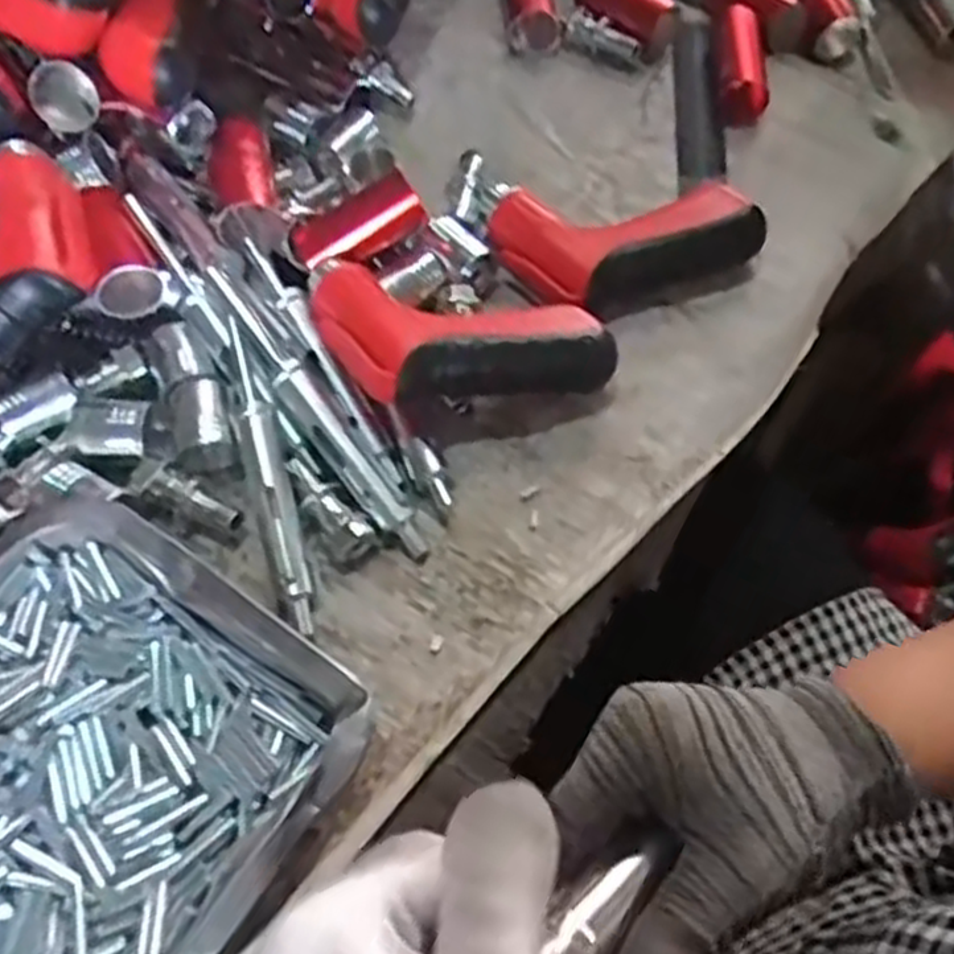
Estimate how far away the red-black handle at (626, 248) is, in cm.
47.7
